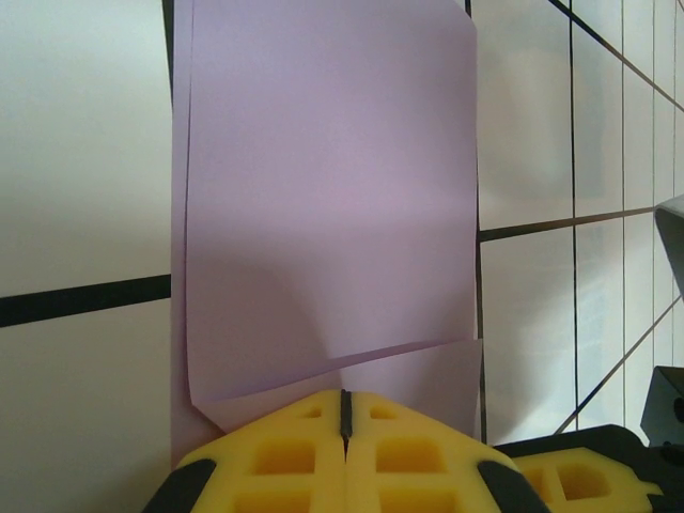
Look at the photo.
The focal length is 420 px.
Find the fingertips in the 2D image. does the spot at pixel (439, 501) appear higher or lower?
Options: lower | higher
lower

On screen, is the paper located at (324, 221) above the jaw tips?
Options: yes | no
yes

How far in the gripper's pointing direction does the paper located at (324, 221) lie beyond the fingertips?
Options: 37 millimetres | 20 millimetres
20 millimetres

